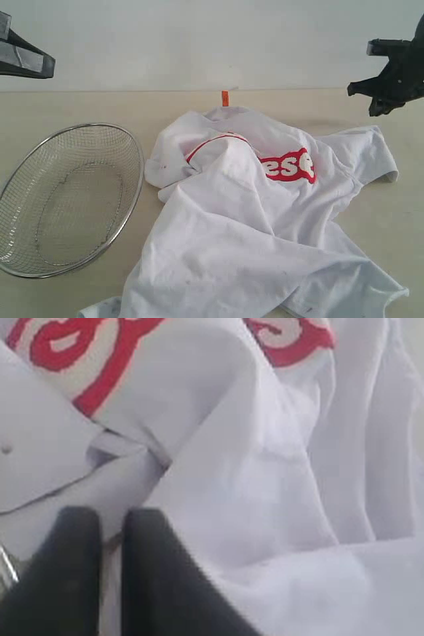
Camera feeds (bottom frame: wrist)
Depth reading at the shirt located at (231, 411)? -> 40.1 cm
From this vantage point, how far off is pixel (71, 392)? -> 39.1 cm
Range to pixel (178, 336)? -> 39.4 cm
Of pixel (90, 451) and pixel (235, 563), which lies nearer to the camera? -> Pixel (90, 451)
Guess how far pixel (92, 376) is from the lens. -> 39.4 cm
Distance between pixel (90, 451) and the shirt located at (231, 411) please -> 7.4 cm
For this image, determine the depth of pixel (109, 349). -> 39.7 cm
